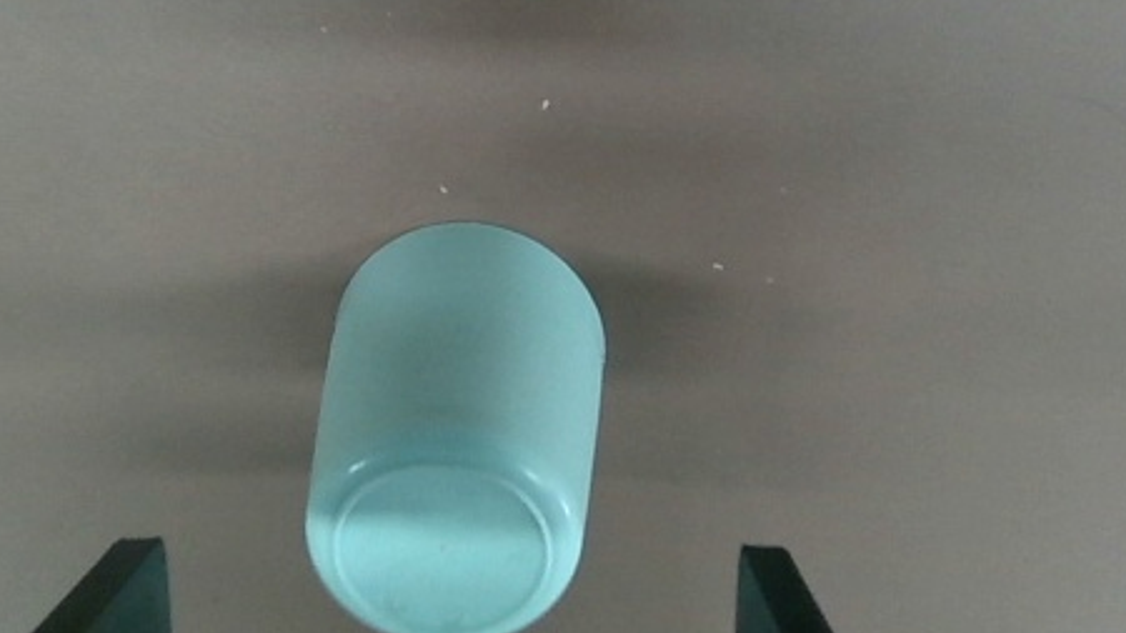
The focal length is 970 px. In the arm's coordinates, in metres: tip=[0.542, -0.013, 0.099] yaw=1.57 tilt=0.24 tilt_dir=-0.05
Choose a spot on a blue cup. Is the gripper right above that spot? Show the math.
Blue cup: at (446, 526)
Going straight down, the gripper lands at: (470, 493)
Offset right in the image ≈ -0.005 m
Offset up in the image ≈ -0.009 m
Image right, in the arm's axes = (cos(yaw), sin(yaw)) = (cos(1.57), sin(1.57)) = (0.001, 1.000)
Image up, in the arm's axes = (-sin(yaw), cos(yaw)) = (-1.000, 0.001)
Move = offset right · image right + offset up · image up = -0.005 · (0.001, 1.000) + (-0.009) · (-1.000, 0.001) = (0.009, -0.005) m
Goal = tip + move = (0.542, -0.013) + (0.009, -0.005) = (0.551, -0.018) m
Distance to move = √(0.009² + (-0.005)²) = 0.010 m
Lined up (within 0.02 m)? 0.010 < 0.02, so yes
